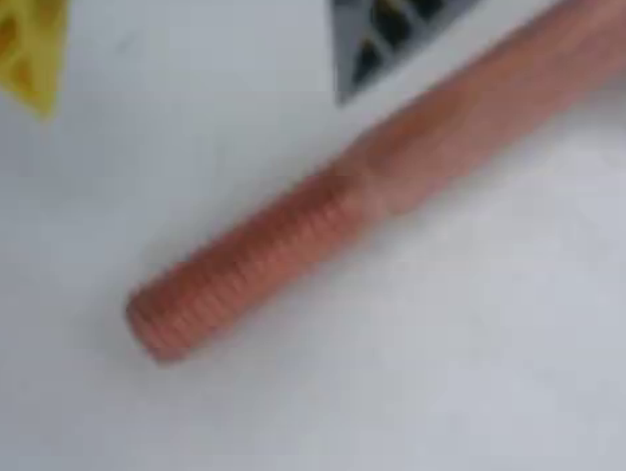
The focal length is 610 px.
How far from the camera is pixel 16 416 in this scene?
15.8 centimetres

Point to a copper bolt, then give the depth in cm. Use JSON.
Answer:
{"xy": [426, 154], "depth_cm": 14.0}

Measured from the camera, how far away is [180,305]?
14.4 centimetres

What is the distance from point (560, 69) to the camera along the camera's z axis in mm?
138

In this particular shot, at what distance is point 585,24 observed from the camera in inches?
5.36

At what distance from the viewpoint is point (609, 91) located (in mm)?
158

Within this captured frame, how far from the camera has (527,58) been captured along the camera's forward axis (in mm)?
138

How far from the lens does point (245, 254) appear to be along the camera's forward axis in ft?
0.470

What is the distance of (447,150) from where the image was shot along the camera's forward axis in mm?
140

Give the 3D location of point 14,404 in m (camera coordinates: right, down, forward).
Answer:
(-0.076, 0.043, 0.157)
